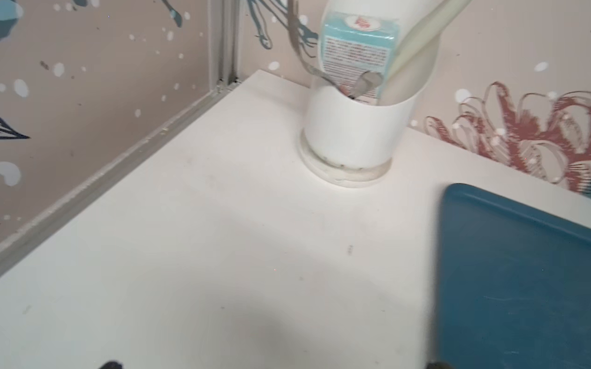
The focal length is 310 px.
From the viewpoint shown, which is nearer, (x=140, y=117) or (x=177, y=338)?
(x=177, y=338)

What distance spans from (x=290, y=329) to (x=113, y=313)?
137 millimetres

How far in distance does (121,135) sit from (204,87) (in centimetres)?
17.5

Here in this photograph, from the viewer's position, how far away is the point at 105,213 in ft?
0.935

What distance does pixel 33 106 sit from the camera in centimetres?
28.3

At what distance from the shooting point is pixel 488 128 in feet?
1.491

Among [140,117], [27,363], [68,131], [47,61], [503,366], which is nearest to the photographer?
[27,363]

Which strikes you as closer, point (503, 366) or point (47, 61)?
point (503, 366)

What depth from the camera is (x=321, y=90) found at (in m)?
0.314

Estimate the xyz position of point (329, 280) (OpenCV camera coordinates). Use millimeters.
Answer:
(29, 81, 282)

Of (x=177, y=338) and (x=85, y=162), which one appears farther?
(x=85, y=162)

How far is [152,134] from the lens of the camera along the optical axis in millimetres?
447

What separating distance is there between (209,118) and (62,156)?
17.2cm

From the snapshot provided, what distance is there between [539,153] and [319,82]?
1.101ft

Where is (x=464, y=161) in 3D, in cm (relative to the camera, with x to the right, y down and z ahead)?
(22.9, -2.9, 44.9)

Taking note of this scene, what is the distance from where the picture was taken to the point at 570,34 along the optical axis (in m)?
0.378

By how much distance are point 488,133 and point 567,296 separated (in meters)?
0.221

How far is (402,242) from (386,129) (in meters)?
0.108

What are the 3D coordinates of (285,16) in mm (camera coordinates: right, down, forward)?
(-17, -232, 473)

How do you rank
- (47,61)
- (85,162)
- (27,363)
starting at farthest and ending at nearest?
1. (85,162)
2. (47,61)
3. (27,363)

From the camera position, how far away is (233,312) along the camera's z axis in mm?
246

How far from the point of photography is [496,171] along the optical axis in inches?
17.60

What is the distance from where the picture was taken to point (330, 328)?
25.3 cm
